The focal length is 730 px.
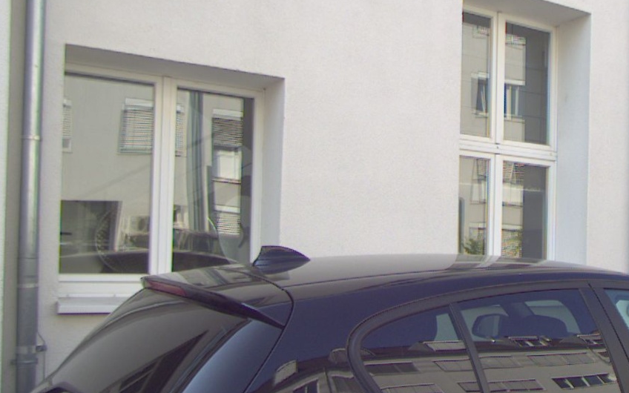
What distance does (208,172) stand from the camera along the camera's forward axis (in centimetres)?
914

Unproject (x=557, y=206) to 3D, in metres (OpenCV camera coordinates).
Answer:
(2.17, 0.08, 6.32)

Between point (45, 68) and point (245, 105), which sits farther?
point (245, 105)

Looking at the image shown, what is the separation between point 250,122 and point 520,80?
3.09 m

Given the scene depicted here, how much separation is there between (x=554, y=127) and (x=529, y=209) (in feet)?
3.78

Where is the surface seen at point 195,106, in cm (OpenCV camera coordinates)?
(-108, -79, 702)

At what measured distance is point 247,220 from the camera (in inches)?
207

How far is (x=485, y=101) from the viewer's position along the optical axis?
6.19 m

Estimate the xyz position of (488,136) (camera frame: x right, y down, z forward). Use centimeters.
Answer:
(150, -50, 619)

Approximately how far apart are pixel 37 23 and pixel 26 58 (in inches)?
8.3

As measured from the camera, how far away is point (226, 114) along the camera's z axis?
261 inches

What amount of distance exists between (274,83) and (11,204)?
5.74 ft

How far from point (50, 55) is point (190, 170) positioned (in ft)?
14.1

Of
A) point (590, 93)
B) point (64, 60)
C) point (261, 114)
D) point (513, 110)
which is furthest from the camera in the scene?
point (513, 110)

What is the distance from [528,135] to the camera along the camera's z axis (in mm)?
6845

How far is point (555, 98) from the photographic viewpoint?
6.44m

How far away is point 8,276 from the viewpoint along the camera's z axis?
411cm

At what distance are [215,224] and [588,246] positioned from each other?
125 inches

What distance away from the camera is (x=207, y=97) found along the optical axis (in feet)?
21.3

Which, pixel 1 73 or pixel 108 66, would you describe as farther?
pixel 108 66

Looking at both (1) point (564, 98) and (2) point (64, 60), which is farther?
(1) point (564, 98)

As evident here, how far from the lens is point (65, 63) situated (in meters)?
4.81

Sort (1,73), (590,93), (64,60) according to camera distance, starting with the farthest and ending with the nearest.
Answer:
(590,93)
(64,60)
(1,73)
